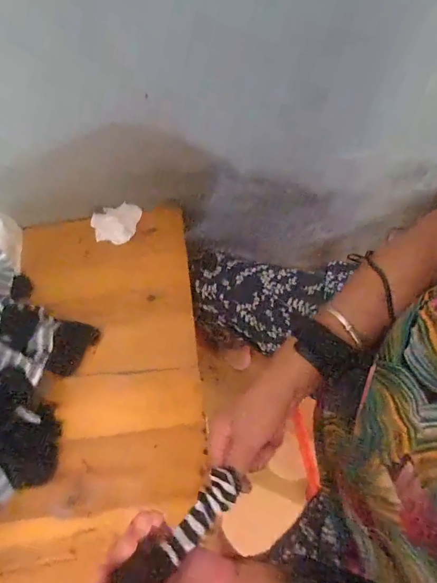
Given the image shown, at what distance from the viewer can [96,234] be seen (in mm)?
626

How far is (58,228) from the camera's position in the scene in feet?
2.085

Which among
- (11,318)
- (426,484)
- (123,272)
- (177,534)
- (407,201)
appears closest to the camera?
(426,484)

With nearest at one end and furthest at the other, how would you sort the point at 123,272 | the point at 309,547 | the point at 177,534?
1. the point at 177,534
2. the point at 309,547
3. the point at 123,272

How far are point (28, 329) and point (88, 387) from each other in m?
0.118

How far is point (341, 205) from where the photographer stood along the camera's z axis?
73.1cm

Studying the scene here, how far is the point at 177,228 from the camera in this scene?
64.2 centimetres

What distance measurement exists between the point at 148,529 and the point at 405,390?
0.235m

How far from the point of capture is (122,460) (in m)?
0.527

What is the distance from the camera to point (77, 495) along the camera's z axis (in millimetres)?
519

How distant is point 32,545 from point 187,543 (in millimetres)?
306

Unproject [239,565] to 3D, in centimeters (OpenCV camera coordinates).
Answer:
(1.8, 22.7, 32.1)

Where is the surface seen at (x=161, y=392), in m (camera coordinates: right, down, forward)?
(-0.081, 0.144, 0.552)

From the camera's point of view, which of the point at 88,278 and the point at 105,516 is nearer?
the point at 105,516

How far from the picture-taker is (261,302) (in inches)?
22.02

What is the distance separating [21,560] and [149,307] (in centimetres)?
36.6

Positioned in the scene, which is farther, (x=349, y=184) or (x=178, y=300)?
(x=349, y=184)

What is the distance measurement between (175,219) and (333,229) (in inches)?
14.16

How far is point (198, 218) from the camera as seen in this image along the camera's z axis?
0.707 metres

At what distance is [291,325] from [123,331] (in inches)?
9.84

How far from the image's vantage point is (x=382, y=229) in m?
0.836

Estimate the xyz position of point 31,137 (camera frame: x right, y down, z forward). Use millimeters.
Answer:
(-264, -217, 546)
